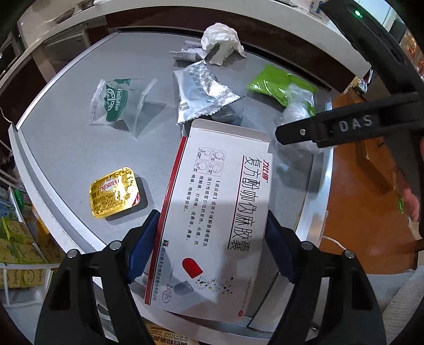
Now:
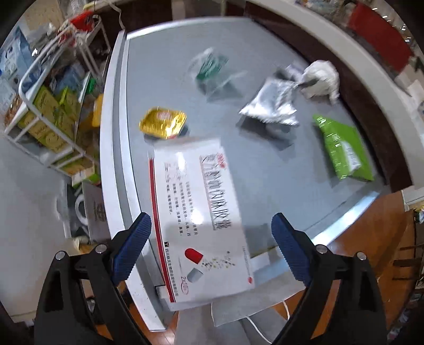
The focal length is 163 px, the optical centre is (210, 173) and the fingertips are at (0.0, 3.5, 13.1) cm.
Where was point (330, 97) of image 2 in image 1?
[239, 51]
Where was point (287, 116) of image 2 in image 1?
[225, 94]
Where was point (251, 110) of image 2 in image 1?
[187, 112]
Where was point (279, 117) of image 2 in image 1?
[218, 100]
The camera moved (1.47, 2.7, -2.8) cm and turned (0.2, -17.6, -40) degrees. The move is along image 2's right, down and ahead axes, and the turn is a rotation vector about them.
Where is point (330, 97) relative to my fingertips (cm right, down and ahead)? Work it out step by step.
Match in image 1: (239, 51)
Lens distortion: too large to triangulate
Depth by eye ≈ 19.0 cm
Right of the camera ≈ 19.6 cm
Down from the camera ≈ -12.4 cm
Offset = (right, down, depth) - fingertips = (19.6, -12.4, 19.0) - (0.0, 3.5, 13.1) = (19.6, -15.9, 5.9) cm
Between the fingers? no
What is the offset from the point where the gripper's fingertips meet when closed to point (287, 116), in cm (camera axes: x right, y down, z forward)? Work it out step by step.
Match in image 1: (225, 94)
Lens distortion: too large to triangulate
Depth by eye ≈ 15.1 cm
Right of the camera ≈ 8.2 cm
Down from the camera ≈ -6.0 cm
Offset = (right, down, depth) - fingertips = (8.2, -6.0, 15.1) - (0.0, 3.5, 13.1) = (8.2, -9.5, 2.0) cm
Between the fingers? no
